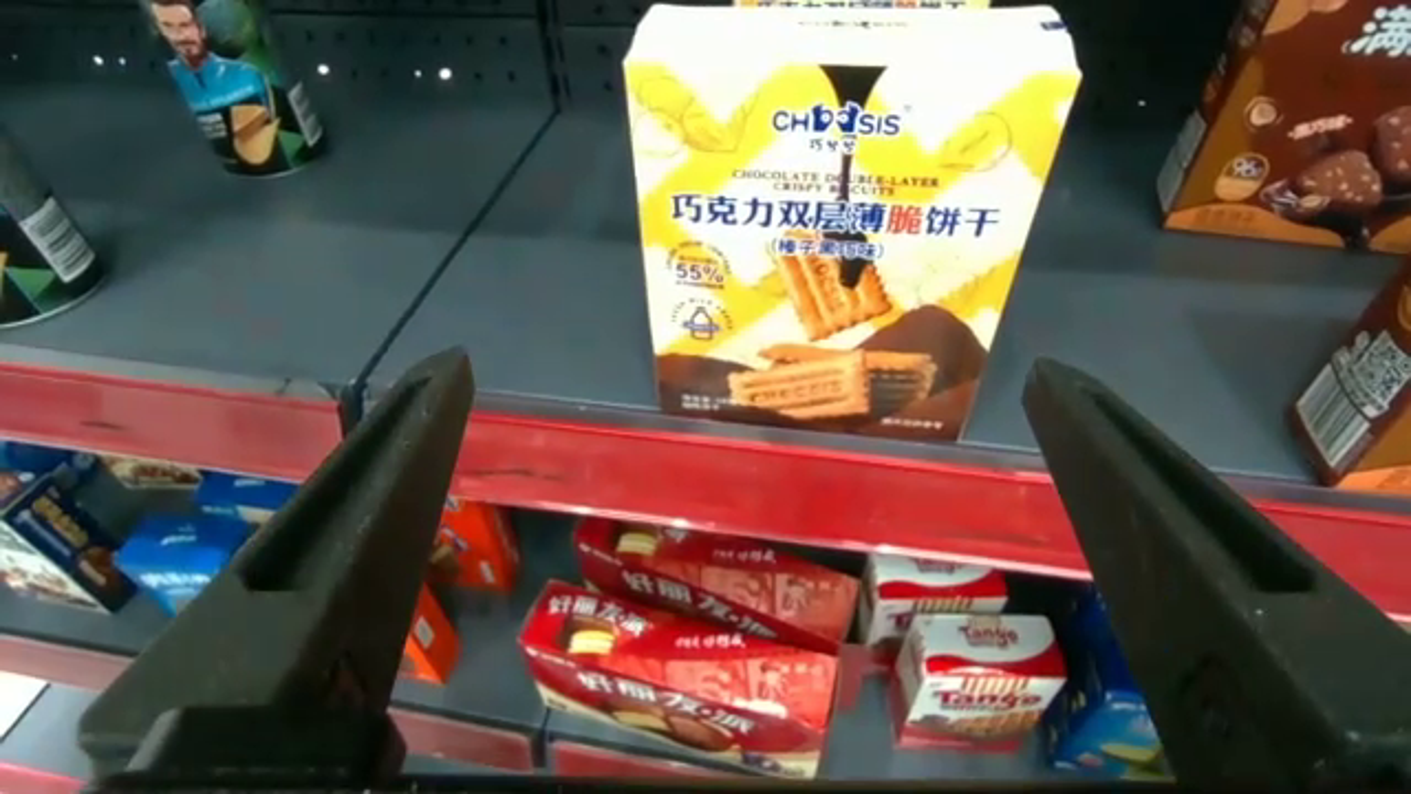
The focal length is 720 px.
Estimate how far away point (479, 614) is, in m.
0.658
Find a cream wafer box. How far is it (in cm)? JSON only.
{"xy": [977, 684], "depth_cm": 48.2}
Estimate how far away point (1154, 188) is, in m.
0.381
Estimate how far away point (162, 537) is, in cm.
59.4
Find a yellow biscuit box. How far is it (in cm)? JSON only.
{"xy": [849, 131], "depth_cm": 18.6}
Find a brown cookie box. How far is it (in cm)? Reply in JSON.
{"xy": [1286, 168], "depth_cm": 32.1}
